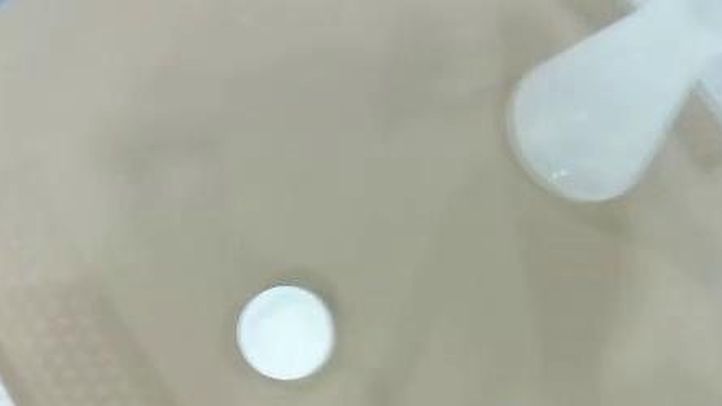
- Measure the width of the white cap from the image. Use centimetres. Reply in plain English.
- 5.7 cm, roughly.
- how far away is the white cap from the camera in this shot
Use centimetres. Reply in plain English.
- About 34.3 cm from the camera.
